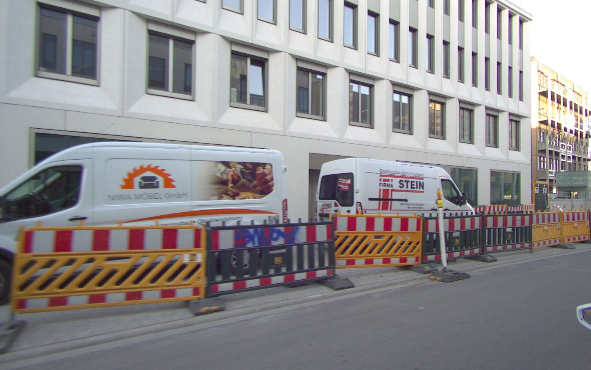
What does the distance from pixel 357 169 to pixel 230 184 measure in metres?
3.30

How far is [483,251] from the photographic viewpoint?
7.86 metres

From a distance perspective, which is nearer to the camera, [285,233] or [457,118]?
[285,233]

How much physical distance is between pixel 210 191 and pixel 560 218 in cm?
1063

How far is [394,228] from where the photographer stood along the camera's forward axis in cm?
595

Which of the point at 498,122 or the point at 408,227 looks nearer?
the point at 408,227

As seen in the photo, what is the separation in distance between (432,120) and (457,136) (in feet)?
7.00

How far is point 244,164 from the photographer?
606 cm

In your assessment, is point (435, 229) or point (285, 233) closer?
point (285, 233)

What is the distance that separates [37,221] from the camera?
4391mm

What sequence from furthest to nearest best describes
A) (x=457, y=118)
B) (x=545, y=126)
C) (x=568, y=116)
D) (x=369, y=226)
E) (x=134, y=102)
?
(x=568, y=116) > (x=545, y=126) > (x=457, y=118) > (x=134, y=102) > (x=369, y=226)

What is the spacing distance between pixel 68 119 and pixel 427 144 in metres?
14.5

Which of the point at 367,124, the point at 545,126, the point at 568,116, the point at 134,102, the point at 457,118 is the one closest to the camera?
the point at 134,102

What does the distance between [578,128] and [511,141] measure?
46.1 meters

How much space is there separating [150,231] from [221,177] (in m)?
2.08

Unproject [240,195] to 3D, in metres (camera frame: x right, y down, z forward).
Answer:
(-1.14, 0.15, 5.98)

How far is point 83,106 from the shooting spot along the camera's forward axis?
8.19 metres

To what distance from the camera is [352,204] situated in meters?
7.57

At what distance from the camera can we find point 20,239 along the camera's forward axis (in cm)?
354

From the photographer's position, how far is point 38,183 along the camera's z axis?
449 centimetres

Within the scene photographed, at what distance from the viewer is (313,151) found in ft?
39.0

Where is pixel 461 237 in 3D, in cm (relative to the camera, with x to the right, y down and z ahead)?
(367, 109, 680)

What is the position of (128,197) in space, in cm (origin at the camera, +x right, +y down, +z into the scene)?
(-283, 17, 506)
